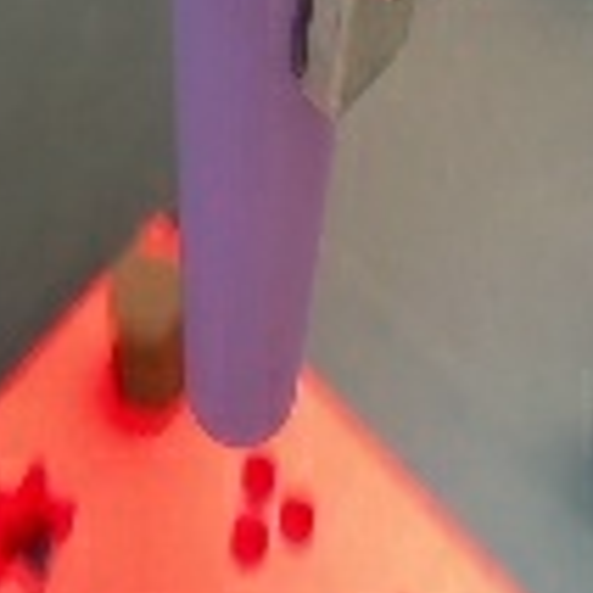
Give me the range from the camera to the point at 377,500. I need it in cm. It's 36.5 centimeters away.
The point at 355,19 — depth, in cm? Depth: 12.3 centimeters.
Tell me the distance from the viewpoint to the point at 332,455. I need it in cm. Its depth is about 37.0 centimeters.
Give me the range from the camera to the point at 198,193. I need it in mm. About 174 millimeters.
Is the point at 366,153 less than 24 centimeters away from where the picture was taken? Nope.
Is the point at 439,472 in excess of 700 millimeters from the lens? Nope.
